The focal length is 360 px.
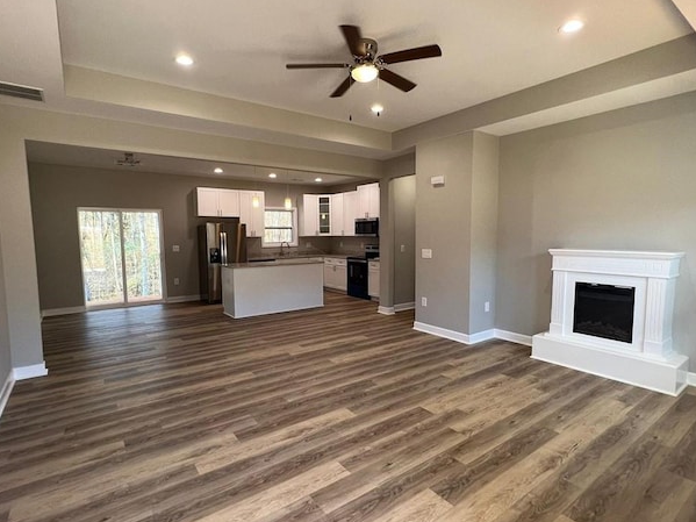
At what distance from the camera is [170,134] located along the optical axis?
173 inches

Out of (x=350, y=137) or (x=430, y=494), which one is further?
(x=350, y=137)

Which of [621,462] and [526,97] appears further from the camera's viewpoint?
[526,97]

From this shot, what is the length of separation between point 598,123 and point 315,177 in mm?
5307

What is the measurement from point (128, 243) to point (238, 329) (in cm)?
379

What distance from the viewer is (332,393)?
329cm

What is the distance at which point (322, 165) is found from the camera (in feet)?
18.6

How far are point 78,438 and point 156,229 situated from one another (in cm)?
593

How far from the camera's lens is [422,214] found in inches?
207

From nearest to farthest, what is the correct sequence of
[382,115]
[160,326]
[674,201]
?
[674,201]
[382,115]
[160,326]

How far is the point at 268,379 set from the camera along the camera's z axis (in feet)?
11.9

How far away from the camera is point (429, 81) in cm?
372

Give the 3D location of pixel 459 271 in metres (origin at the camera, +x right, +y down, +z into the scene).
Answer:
(1.47, 0.14, 4.80)

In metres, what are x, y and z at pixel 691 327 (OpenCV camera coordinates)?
(3.20, 0.62, 3.40)

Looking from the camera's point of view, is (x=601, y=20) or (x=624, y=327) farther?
(x=624, y=327)

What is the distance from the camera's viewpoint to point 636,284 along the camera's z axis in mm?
3502

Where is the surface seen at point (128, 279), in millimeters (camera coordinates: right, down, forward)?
(-4578, 392, 7526)

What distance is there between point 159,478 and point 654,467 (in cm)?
302

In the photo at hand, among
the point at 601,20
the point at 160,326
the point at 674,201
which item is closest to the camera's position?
the point at 601,20

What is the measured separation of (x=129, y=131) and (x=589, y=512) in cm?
518

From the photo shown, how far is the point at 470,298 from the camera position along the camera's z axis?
470cm

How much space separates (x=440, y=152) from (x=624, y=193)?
6.94 ft

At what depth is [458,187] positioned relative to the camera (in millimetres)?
4733
